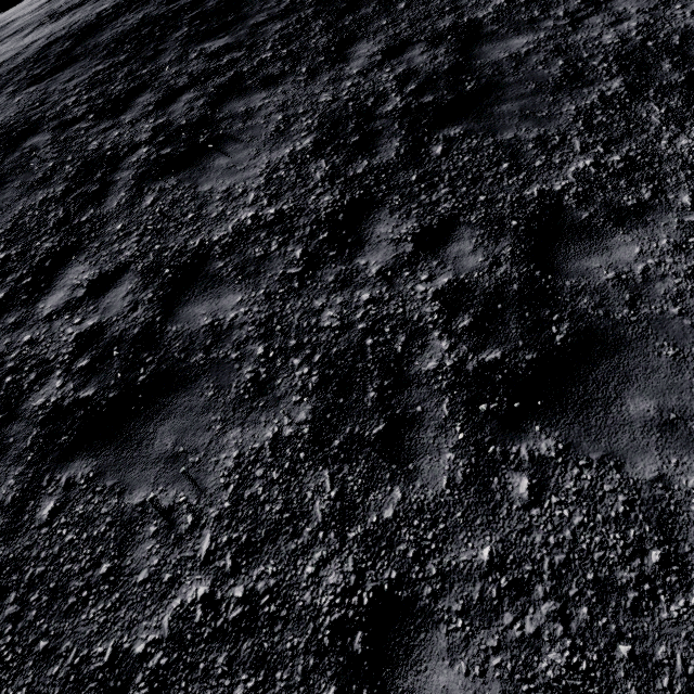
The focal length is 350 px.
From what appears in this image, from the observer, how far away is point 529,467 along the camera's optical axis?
273 centimetres

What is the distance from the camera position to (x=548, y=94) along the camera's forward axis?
4695mm

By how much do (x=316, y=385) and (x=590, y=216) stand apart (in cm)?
343

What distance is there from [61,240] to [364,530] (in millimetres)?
5731

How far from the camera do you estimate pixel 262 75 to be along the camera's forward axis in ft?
20.2

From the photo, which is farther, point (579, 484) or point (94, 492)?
point (94, 492)

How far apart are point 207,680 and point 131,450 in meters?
1.95

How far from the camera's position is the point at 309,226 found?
4.32 m

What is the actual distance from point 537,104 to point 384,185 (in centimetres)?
239

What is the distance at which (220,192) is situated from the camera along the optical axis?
4910mm

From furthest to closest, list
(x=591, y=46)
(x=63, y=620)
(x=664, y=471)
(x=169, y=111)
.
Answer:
(x=169, y=111) → (x=591, y=46) → (x=63, y=620) → (x=664, y=471)

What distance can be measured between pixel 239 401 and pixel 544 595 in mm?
2852

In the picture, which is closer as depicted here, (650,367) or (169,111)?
(650,367)

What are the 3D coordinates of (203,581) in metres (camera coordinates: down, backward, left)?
(1.84, -2.73, 1.13)

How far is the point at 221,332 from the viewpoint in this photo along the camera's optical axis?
379cm

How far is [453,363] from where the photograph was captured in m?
3.21

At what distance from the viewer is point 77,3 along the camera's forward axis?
33.3 feet

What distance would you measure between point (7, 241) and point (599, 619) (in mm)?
8174

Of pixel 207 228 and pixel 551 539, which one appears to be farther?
pixel 207 228

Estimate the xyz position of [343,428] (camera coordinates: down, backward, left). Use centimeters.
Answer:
(73, -310, 3)

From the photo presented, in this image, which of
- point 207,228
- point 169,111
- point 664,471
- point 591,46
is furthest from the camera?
point 169,111

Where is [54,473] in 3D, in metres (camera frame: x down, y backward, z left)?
(1.22, -3.35, 2.82)

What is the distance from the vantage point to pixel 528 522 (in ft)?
8.42
